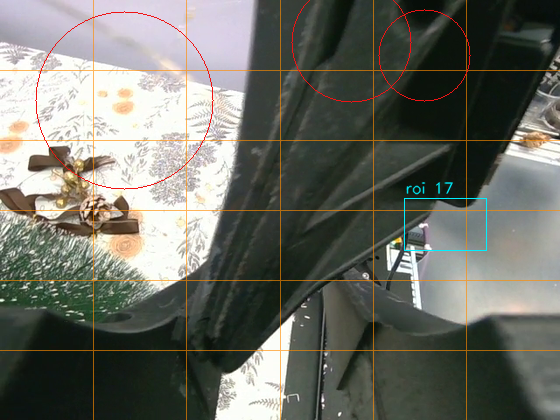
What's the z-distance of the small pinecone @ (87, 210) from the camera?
17.2 inches
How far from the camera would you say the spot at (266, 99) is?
2.6 inches
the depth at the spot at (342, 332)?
4.1 inches
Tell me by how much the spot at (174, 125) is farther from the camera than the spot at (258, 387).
8.4 inches
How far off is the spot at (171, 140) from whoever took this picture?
22.5 inches
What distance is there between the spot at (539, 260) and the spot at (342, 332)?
23.3 inches
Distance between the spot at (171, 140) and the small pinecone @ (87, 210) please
7.6 inches
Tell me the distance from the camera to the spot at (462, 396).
1.6 inches
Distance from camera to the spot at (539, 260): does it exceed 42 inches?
no
